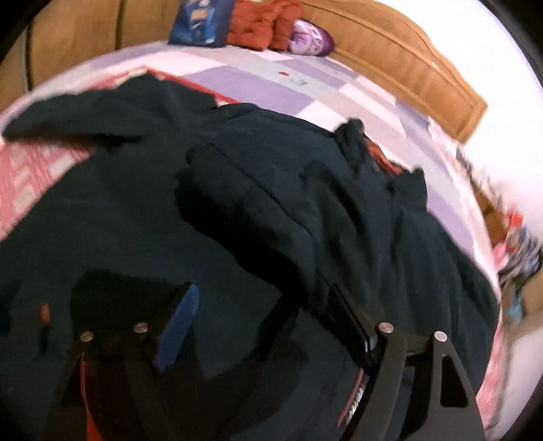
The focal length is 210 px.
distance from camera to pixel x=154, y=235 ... 15.0 centimeters
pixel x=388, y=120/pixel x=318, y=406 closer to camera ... pixel x=318, y=406
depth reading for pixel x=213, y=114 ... 25.0 centimeters
